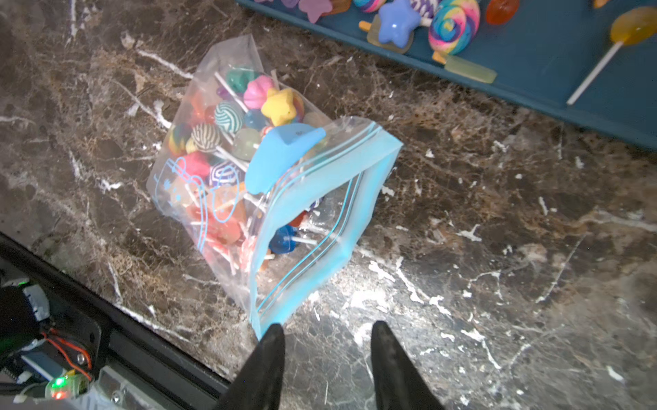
Question: how far forward along the tool axis is the blue tray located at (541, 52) relative to the finger tips
Use a full sentence.
Answer: For the fingertips to be even with the blue tray, the arm must advance 8.4 centimetres.

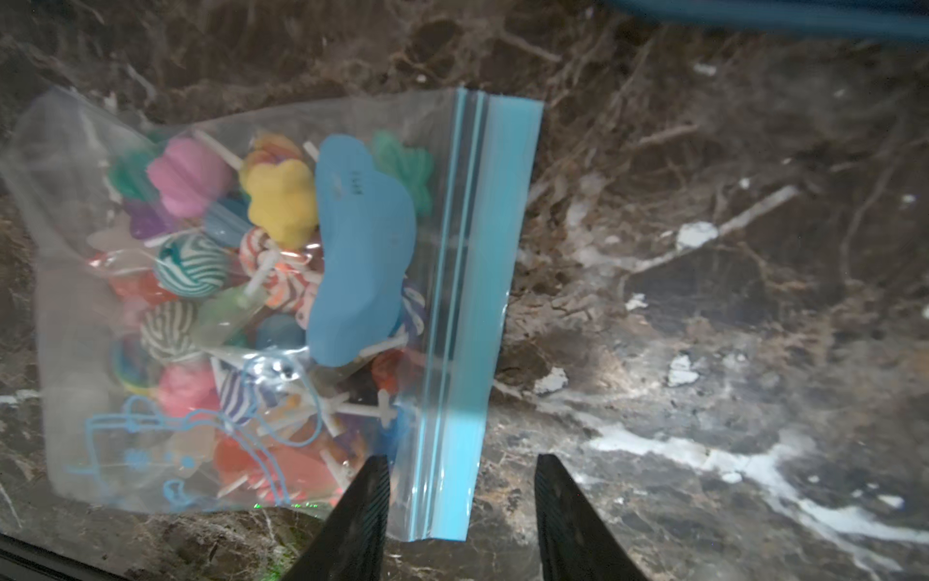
Question: how far forward along the tool axis is the ziploc bag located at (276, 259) relative to the finger tips
Use a full sentence.
Answer: For the fingertips to be even with the ziploc bag, the arm must advance 3.2 centimetres.

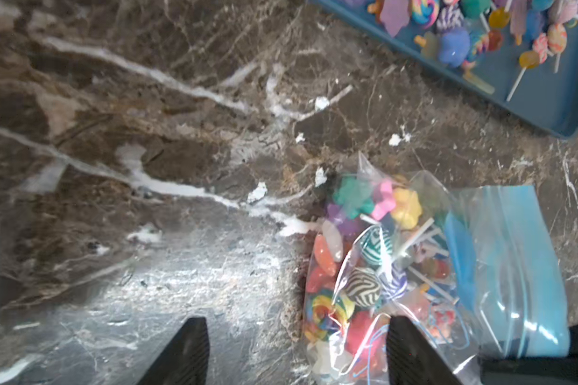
Question: how far forward along the tool axis is the blue tray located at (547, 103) relative to the finger tips
Use a full sentence.
Answer: For the fingertips to be even with the blue tray, the arm must advance 23.3 centimetres.

